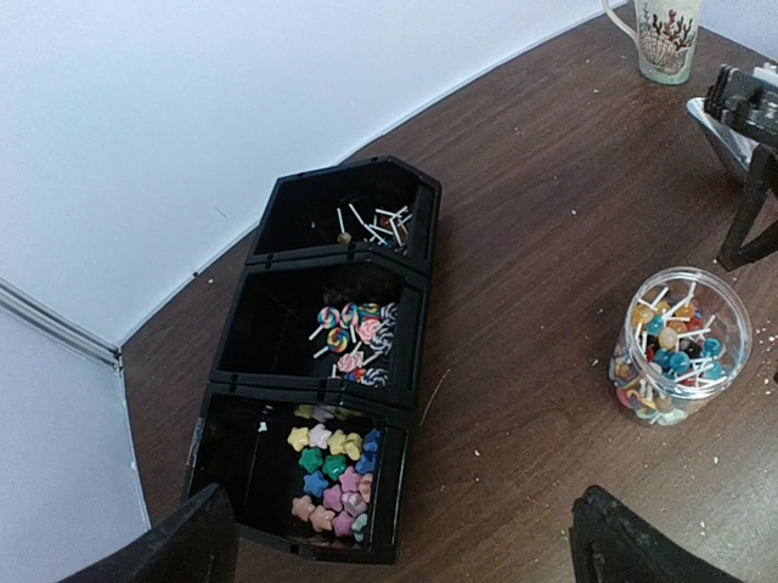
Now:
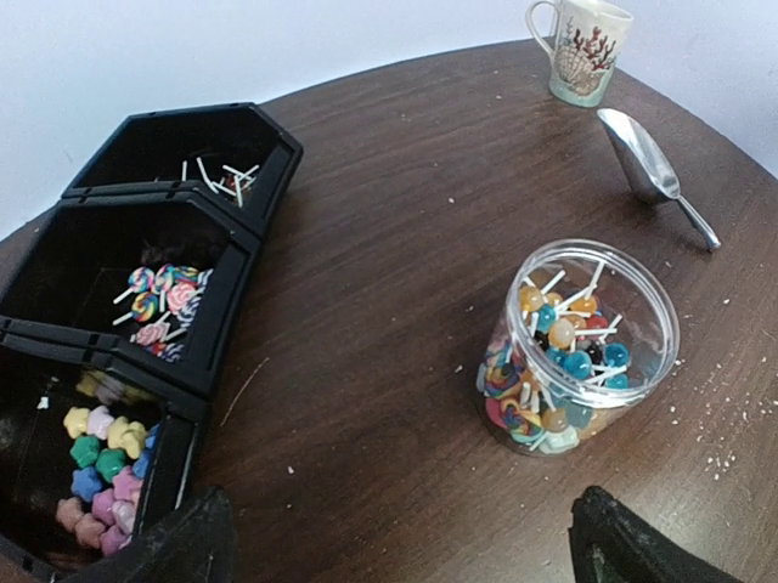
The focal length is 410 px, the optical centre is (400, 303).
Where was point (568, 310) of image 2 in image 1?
[673, 316]
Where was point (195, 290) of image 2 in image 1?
[380, 323]
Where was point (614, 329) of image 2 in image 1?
[708, 329]
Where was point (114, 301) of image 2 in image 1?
[310, 338]
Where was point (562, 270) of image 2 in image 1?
[666, 286]
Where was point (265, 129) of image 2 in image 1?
[406, 174]
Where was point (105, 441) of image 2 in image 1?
[326, 450]
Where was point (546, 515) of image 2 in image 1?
[664, 472]
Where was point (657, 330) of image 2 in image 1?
[737, 332]
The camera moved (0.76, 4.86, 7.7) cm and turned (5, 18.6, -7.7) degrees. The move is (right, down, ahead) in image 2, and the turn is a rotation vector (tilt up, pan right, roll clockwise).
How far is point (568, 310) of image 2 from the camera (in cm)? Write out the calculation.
Match in image 1: (673, 316)
Lens distortion: too large to triangulate
Depth by eye: about 21.2 cm
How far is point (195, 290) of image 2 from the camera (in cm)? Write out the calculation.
Match in image 1: (380, 323)
Lens distortion: too large to triangulate
Depth by eye: about 27.4 cm
